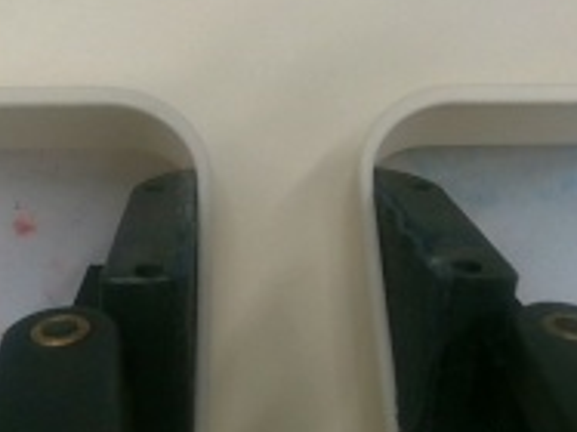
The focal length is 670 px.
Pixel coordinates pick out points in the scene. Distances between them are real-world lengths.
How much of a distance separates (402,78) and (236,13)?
0.108 ft

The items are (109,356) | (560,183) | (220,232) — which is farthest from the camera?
(560,183)

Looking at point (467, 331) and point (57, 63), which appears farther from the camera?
point (57, 63)

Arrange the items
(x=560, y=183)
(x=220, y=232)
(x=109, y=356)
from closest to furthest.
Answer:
(x=109, y=356)
(x=220, y=232)
(x=560, y=183)

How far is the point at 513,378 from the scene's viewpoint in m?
0.069

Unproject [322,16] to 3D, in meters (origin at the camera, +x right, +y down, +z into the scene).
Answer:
(0.006, -0.036, 0.128)

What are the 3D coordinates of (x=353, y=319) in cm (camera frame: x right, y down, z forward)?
(1.0, 1.6, 10.2)

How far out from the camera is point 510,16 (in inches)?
5.09

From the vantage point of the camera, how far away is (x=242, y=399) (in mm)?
100

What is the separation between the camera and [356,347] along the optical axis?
0.101m

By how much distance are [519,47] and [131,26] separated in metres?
0.071

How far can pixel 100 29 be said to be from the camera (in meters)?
0.123

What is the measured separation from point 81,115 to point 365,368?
57 millimetres

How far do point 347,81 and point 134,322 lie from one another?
0.220 feet

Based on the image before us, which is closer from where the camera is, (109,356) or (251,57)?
(109,356)

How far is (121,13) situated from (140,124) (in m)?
0.033

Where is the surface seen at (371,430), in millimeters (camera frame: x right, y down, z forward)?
(12, 31, 97)

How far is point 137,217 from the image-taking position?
0.089 metres

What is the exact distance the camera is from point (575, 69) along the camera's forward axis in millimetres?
125

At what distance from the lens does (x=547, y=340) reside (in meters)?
0.069

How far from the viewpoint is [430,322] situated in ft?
0.249
